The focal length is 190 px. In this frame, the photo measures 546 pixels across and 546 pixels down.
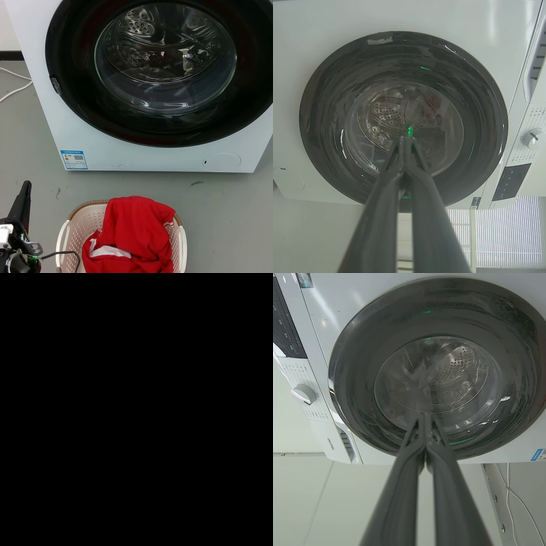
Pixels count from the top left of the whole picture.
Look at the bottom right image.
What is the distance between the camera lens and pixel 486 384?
1.441 ft

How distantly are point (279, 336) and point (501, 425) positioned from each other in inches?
22.05

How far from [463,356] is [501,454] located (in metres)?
0.36

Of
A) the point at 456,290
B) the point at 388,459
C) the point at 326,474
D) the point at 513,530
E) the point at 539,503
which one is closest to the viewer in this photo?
the point at 456,290

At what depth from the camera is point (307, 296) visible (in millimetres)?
335

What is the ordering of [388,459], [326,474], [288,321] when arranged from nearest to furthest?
[288,321], [388,459], [326,474]

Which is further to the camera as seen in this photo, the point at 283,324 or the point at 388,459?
the point at 388,459

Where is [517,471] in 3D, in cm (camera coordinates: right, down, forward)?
(59.6, 34.6, 98.9)

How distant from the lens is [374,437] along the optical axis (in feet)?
1.68

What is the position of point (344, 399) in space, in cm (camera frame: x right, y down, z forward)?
(-14.4, -2.2, 42.5)

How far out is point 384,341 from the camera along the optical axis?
0.33m

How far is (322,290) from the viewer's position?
325mm

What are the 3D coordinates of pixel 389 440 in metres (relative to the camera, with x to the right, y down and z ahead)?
(-0.057, 0.087, 0.530)

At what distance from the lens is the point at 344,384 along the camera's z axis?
15.60 inches

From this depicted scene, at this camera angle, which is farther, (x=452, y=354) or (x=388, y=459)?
(x=388, y=459)

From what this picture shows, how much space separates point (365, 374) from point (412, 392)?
14.2 centimetres

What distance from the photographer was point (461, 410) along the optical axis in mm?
518

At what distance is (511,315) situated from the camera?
0.29m

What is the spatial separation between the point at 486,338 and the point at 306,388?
0.43 metres

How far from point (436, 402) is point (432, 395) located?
0.03 meters

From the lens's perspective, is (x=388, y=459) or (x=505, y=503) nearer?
(x=388, y=459)

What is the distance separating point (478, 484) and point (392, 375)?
1.28 meters

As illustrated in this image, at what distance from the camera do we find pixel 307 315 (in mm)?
374
